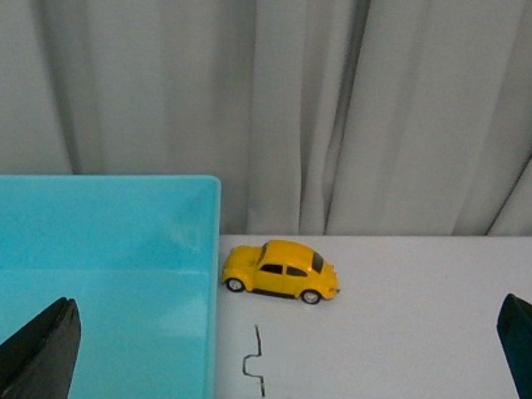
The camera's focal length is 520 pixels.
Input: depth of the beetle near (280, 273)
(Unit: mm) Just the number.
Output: 457
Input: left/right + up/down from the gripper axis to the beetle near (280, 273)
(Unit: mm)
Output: 33 right and 220 down
